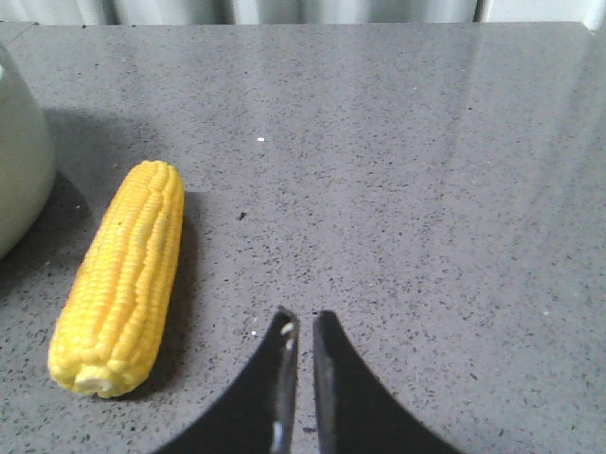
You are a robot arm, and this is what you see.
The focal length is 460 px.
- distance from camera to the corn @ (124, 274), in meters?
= 0.236
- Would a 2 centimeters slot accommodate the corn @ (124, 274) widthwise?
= no
